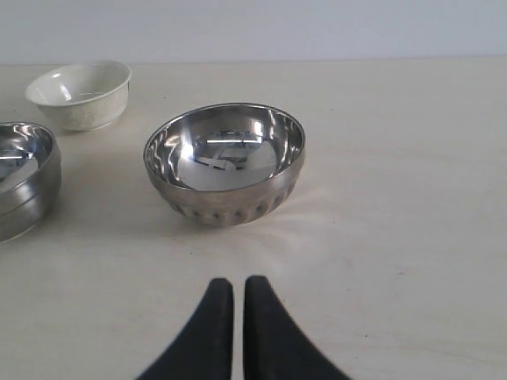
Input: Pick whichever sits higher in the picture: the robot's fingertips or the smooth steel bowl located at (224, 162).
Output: the smooth steel bowl located at (224, 162)
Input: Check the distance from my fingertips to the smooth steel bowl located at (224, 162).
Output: 269mm
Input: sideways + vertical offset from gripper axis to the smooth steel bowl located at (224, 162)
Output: 10mm left; 36mm down
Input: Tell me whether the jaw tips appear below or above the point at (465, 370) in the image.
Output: above
